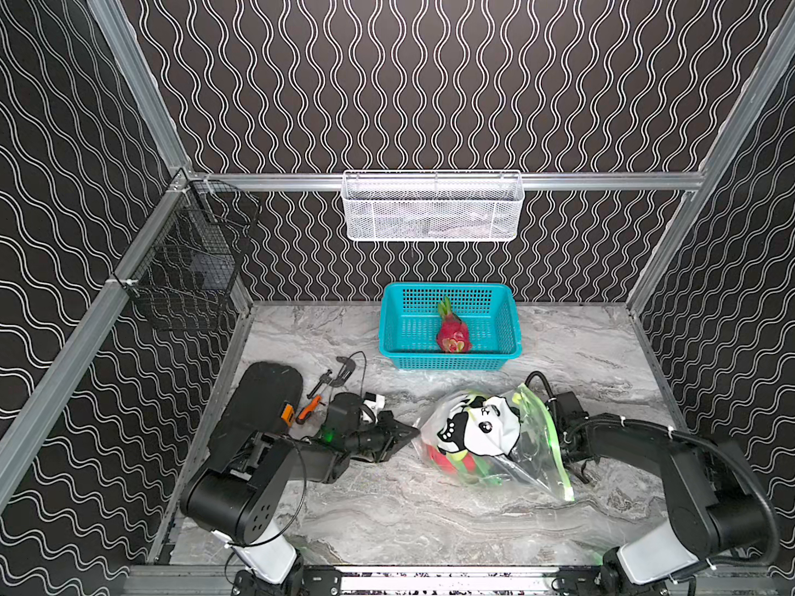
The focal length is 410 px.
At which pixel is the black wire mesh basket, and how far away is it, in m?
(187, 264), 0.967 m
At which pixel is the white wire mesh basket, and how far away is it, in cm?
(432, 207), 105.3 cm
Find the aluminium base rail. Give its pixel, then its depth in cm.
(327, 592), 75.7 cm
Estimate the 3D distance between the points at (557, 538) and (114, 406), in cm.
88.4
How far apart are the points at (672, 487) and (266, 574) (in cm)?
57.1
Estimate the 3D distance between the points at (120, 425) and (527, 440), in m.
0.762
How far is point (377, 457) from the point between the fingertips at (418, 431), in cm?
10.8
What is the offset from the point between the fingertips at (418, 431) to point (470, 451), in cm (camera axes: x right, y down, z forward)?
10.1, 1.3, -11.9
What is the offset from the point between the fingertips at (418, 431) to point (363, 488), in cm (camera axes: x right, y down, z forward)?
-11.9, 11.8, -2.1
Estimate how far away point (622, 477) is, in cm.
90.3
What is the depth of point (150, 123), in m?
0.836
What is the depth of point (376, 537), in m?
0.826
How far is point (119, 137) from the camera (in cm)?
75.5
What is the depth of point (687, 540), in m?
0.483
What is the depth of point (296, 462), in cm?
53.0
